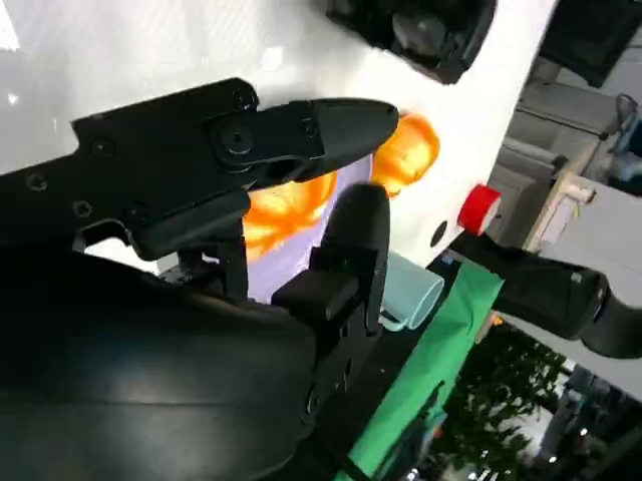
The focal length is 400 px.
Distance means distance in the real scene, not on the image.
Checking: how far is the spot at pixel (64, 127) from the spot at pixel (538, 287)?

152 centimeters

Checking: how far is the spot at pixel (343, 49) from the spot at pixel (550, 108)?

243 centimeters

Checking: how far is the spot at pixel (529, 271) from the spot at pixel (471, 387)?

345 centimeters

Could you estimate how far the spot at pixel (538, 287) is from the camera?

139 centimeters

